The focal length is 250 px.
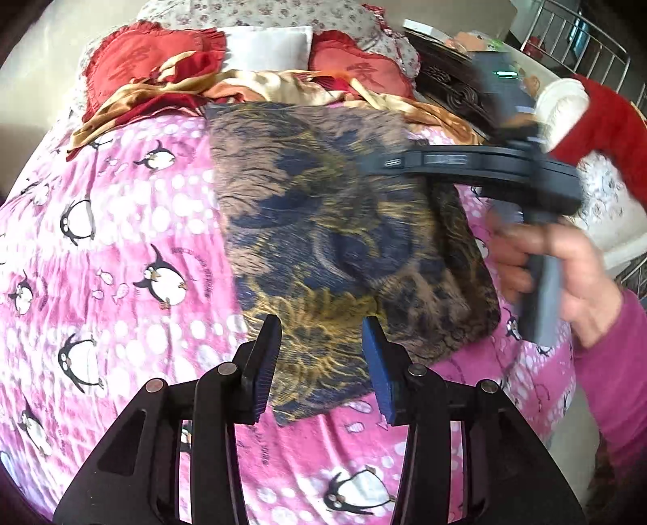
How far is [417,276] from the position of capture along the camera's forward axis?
184mm

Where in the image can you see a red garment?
(607, 121)

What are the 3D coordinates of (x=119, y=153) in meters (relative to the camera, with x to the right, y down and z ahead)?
(-0.238, -0.132, 0.202)

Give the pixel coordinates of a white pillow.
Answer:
[267,49]

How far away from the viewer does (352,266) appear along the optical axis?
172 mm

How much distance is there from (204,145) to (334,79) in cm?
31.1

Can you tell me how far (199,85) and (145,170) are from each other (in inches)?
6.47

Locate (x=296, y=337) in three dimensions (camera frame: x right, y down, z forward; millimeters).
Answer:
(-15, 48, 157)

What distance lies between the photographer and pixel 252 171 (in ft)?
0.571

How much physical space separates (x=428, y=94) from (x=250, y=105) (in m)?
1.239

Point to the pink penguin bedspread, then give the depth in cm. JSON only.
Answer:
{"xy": [121, 242], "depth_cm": 18.2}

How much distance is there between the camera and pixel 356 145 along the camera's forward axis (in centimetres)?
21.1

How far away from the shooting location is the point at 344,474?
0.442 feet

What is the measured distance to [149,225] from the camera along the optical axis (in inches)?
7.55

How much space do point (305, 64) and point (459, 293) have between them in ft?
2.603

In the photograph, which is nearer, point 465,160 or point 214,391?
point 214,391

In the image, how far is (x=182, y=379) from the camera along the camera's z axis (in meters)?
0.151

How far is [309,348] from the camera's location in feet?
0.513

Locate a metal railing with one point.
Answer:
(582,49)

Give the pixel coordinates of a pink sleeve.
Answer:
(608,377)

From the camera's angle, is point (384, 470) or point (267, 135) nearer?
point (384, 470)

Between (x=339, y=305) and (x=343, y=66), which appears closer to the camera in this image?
(x=339, y=305)
